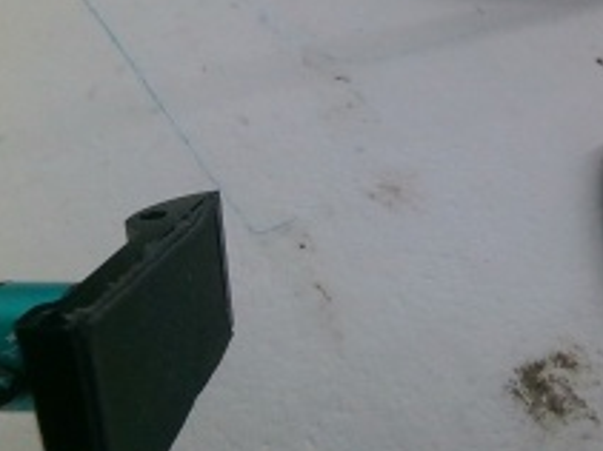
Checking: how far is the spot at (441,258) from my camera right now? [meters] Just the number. 0.174
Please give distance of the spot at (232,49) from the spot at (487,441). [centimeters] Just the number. 15.7
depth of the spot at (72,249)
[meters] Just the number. 0.171
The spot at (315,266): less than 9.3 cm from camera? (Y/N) N
